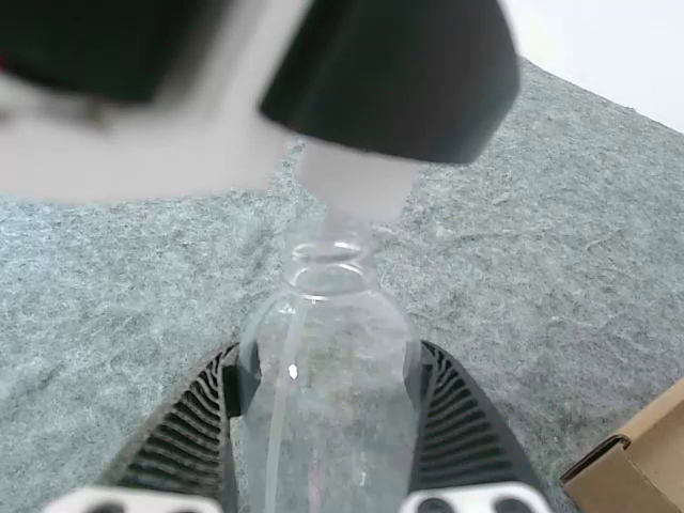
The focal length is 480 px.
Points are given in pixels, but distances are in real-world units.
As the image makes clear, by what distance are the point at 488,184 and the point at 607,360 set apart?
0.122m

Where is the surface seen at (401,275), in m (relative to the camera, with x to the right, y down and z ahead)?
(0.026, 0.009, 0.249)

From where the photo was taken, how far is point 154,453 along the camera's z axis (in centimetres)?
8.6

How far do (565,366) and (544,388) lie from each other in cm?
1.7

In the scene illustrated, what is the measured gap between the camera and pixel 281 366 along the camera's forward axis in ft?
0.429

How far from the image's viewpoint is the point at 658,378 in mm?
221

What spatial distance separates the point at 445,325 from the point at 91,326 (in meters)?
0.165

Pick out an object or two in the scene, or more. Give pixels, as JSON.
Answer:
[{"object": "uncapped bottle", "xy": [321, 321]}]

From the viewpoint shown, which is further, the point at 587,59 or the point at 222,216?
the point at 587,59

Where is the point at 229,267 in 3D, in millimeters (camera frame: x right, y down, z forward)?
(-63, 5, 246)

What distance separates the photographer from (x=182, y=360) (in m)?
0.214

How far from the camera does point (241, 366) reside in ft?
0.409

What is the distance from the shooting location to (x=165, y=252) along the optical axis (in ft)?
0.820

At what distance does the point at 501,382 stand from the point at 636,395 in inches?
2.31

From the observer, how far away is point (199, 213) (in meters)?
0.268

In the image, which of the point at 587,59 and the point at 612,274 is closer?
the point at 612,274

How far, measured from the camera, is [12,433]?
0.191 m

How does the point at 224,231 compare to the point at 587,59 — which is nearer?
the point at 224,231
